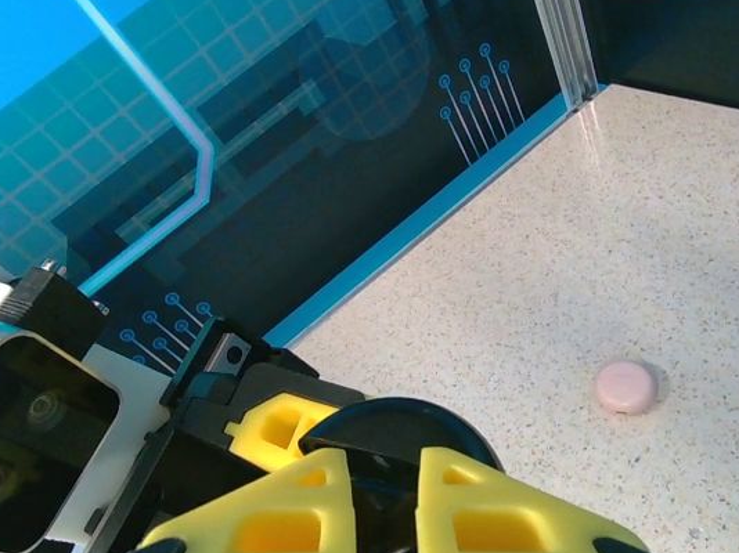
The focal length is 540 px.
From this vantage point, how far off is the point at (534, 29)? Estimated at 30.2 in.
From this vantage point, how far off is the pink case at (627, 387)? Estimated at 17.8 in.
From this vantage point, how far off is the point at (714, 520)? Estimated at 14.9 in.
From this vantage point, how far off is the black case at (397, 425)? Estimated at 4.3 in.
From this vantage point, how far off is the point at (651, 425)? Estimated at 17.4 in.
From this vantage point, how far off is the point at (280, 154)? Estimated at 26.8 in.
